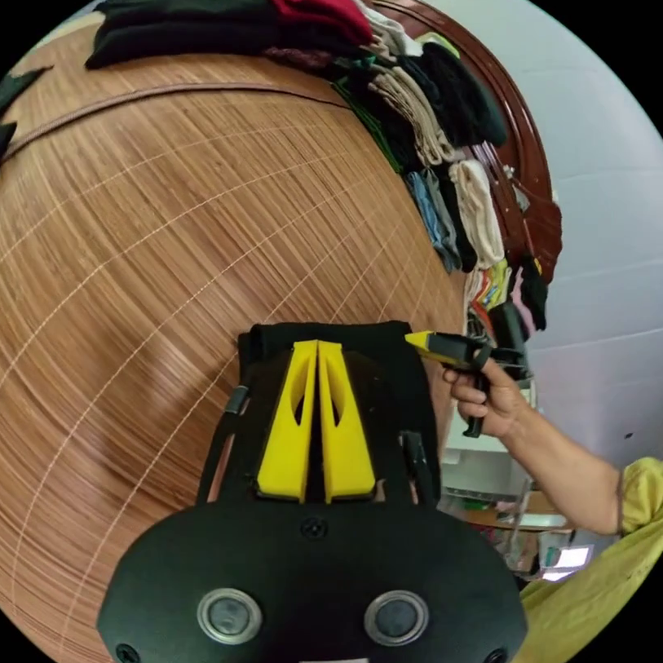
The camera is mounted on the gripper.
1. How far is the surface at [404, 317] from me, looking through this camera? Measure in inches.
15.2
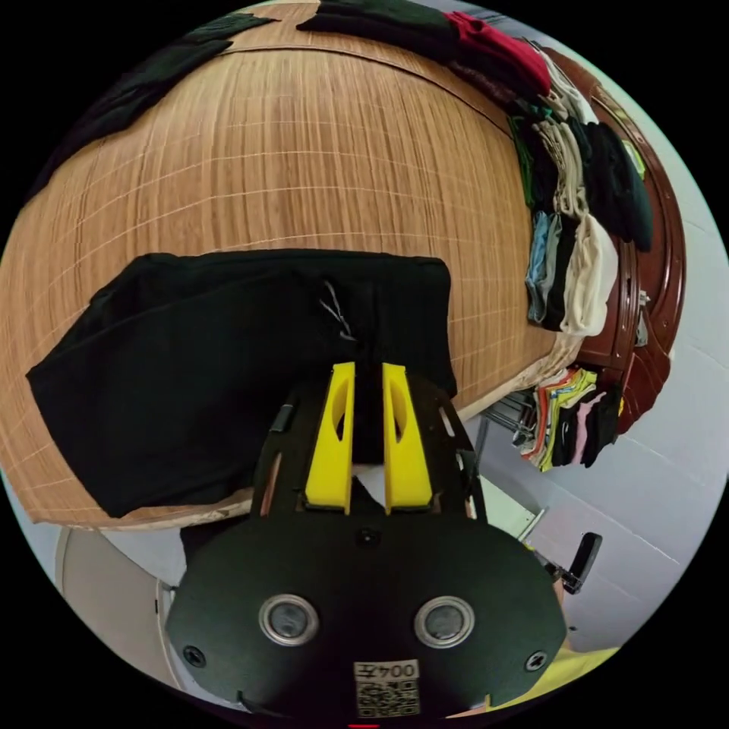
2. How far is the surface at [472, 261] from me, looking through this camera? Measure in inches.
12.8
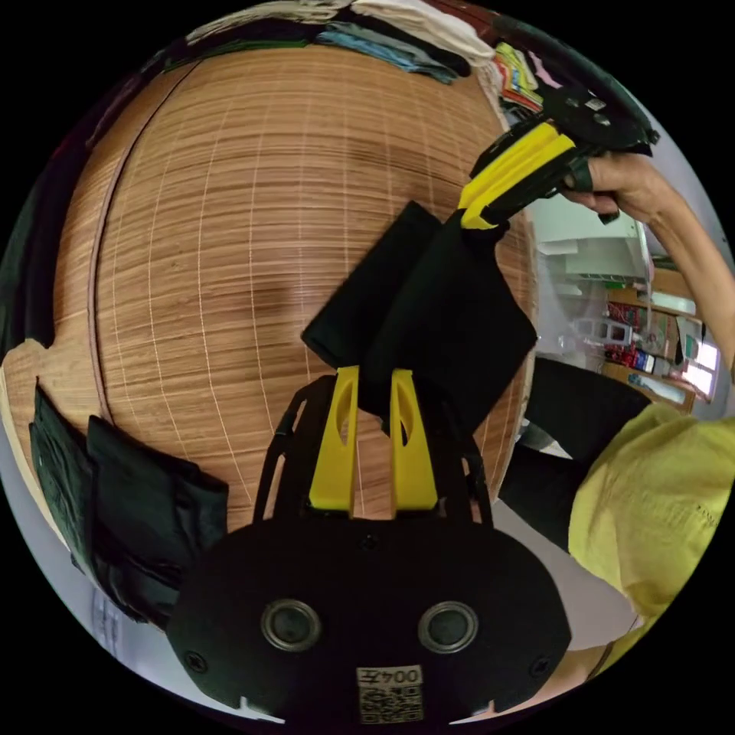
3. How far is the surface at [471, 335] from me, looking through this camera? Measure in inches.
11.6
